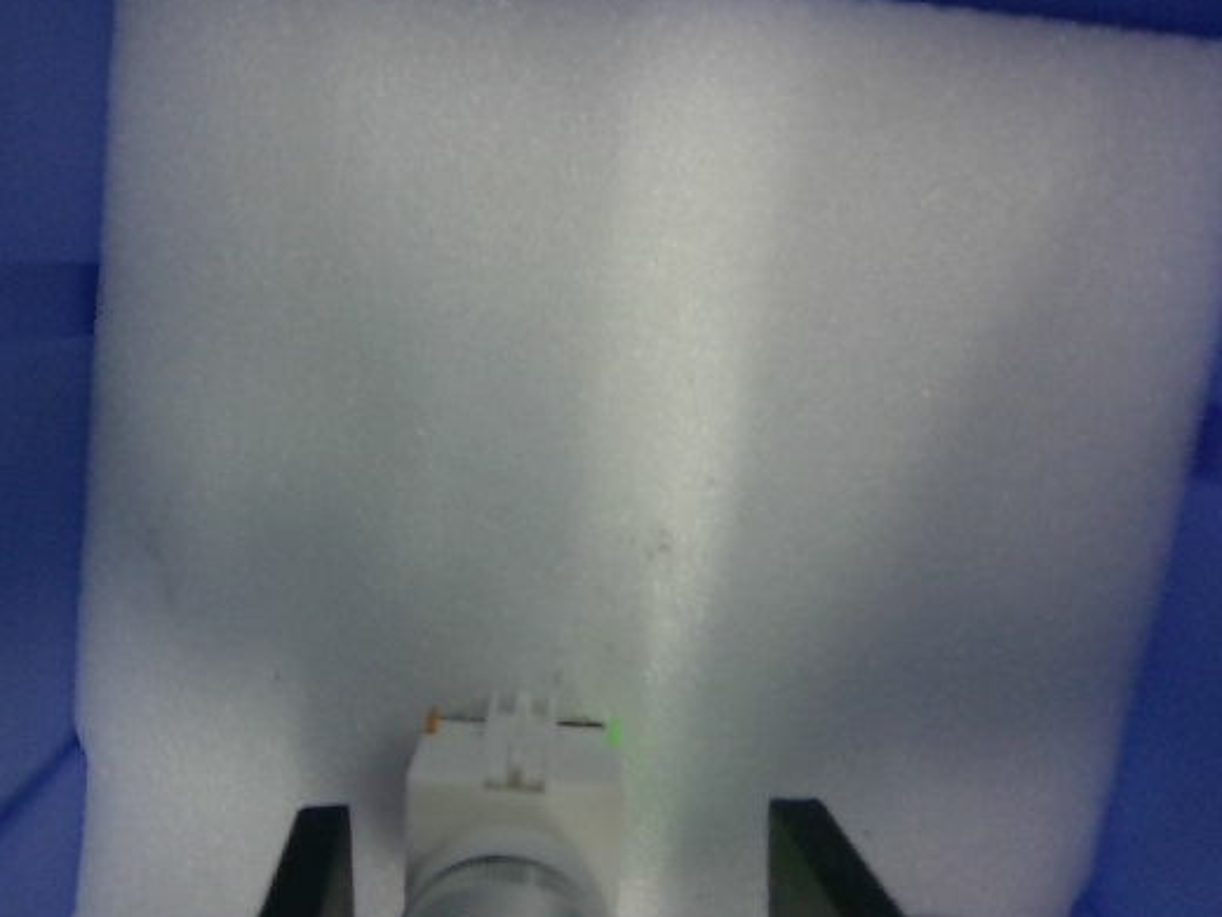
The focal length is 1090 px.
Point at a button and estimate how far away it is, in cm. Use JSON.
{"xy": [501, 904], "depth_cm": 15.6}
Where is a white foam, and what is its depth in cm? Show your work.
Location: (661, 407)
Endpoints: (92, 468), (1166, 537)
Size in the image = sqrt((1166 - 92)^2 + (537 - 468)^2) = 1076 px
Real size ≈ 19.5 cm
Depth = focal length * real size / size in the image = 1090 * 19.5 / 1076 = 19.8 cm
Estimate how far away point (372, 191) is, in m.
0.19
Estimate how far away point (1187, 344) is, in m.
0.19
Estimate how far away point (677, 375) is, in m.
0.19
